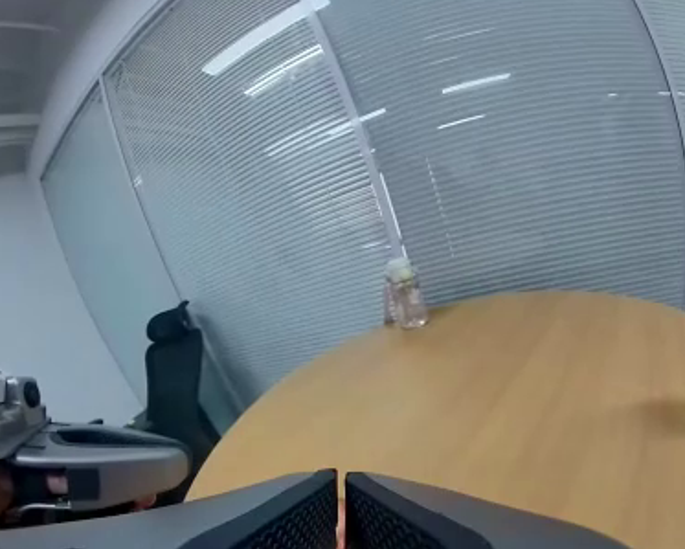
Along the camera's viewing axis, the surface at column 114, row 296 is 144.0 cm out.
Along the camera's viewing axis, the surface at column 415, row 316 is 68.9 cm out.
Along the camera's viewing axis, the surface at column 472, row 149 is 78.6 cm out.
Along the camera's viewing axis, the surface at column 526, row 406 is 30.3 cm out.
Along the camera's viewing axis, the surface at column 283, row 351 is 115.3 cm out.
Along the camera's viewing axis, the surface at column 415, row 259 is 90.7 cm out.
